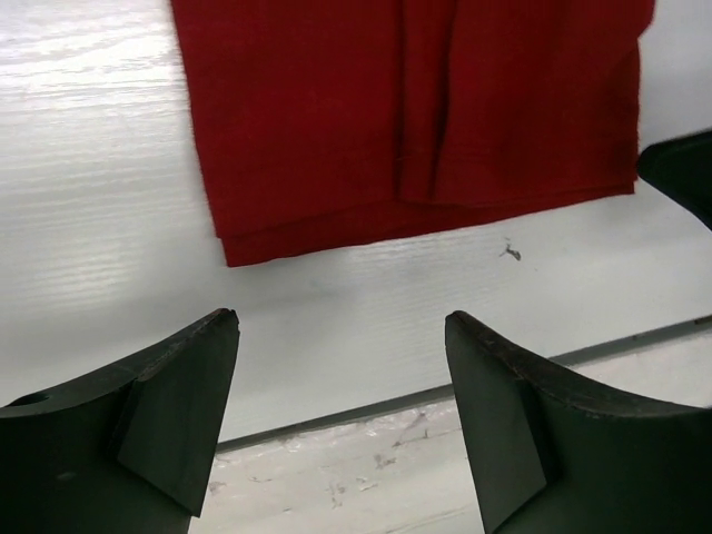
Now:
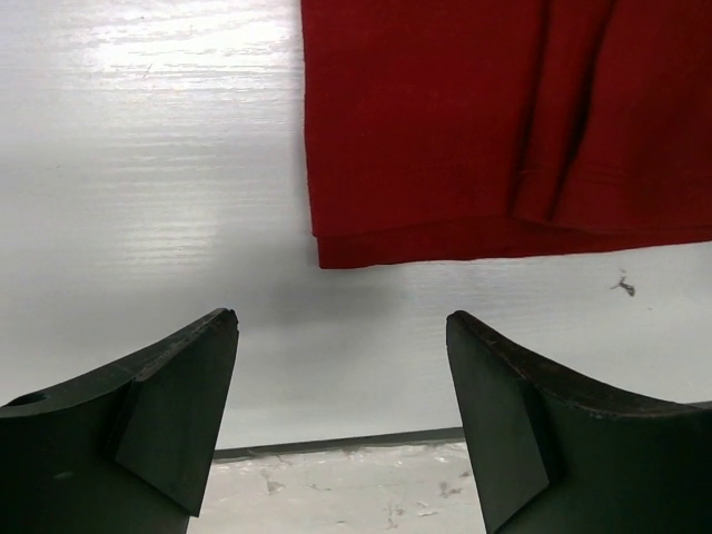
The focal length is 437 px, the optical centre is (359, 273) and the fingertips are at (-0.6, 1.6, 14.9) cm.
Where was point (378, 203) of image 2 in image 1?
[274, 200]
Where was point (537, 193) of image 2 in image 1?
[417, 176]
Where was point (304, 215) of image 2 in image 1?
[206, 219]
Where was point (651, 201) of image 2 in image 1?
[518, 175]
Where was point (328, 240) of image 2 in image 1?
[232, 239]
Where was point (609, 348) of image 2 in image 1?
[507, 310]
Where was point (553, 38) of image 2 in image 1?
[410, 38]
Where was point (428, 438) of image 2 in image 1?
[358, 416]
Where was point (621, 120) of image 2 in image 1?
[479, 106]
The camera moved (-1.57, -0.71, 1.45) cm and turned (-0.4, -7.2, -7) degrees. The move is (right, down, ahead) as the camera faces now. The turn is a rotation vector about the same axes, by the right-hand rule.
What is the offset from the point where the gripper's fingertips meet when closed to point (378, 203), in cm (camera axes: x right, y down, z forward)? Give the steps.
Same point in image 1: (274, 200)
Lens distortion: small
Corrected for the turn = (274, 200) rotated by (0.4, 7.2, 7) degrees = (339, 192)
Parallax in x = 339 − 378 = -39 px
Pixels from centre = 339 − 359 = -20 px
Depth = (focal length × move right − pixels from centre × move ahead) / parallax = (437 × (-1.57) − (-20) × 1.45) / (-39) = (-686.09 − (-29)) / (-39) = -657.09 / (-39) = 16.8 cm
Right of the camera = (x − centre x) × depth / focal length = (378 − 359) × 16.8 / 437 = 0.7 cm
Down from the camera = (y − centre y) × depth / focal length = (203 − 273) × 16.8 / 437 = -2.7 cm
Offset = (right, down, depth) − fingertips = (0.7, -2.7, 16.8) − (-0.6, 1.6, 14.9) = (1.3, -4.3, 1.9) cm
Between the fingers? no
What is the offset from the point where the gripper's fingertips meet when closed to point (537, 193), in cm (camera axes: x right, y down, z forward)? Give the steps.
Same point in image 1: (417, 176)
Lens distortion: small
Corrected for the turn = (417, 176) rotated by (0.4, 7.2, 7) degrees = (486, 182)
Parallax in x = 486 − 537 = -51 px
Pixels from centre = 486 − 359 = 127 px
Depth = (focal length × move right − pixels from centre × move ahead) / parallax = (437 × (-1.57) − 127 × 1.45) / (-51) = (-686.09 − 184.15) / (-51) = -870.24 / (-51) = 17.1 cm
Right of the camera ≈ 7.1 cm
Down from the camera ≈ -3.2 cm
Offset = (right, down, depth) − fingertips = (7.1, -3.2, 17.1) − (-0.6, 1.6, 14.9) = (7.7, -4.8, 2.2) cm
Between the fingers? no
